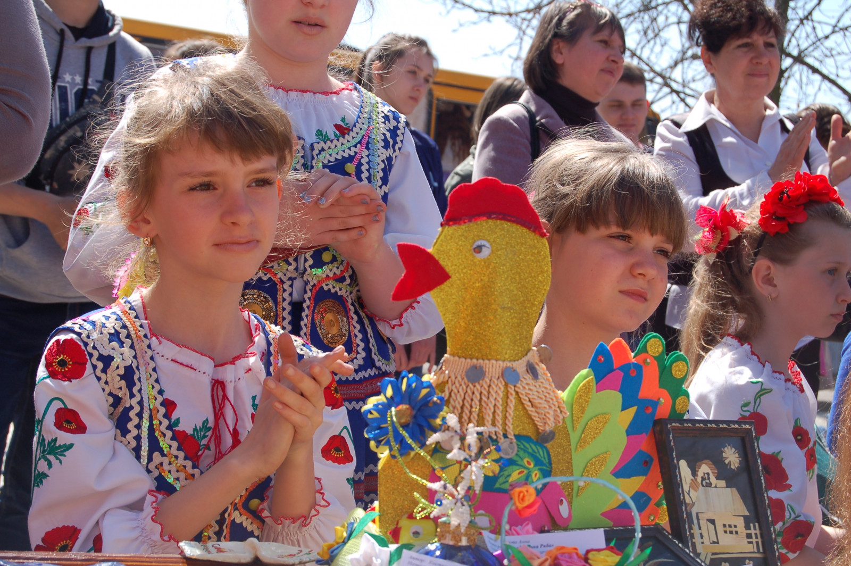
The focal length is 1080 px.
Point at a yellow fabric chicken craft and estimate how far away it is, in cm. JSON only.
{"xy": [516, 380], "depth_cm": 94.8}
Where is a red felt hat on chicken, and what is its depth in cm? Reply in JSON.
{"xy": [492, 205], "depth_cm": 95.5}
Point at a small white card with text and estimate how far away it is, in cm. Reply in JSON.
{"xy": [551, 540], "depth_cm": 91.4}
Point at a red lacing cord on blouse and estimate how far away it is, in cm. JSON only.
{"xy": [221, 421], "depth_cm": 117.0}
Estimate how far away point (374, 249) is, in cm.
130.9
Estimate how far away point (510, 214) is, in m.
0.96
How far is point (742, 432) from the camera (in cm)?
105.7
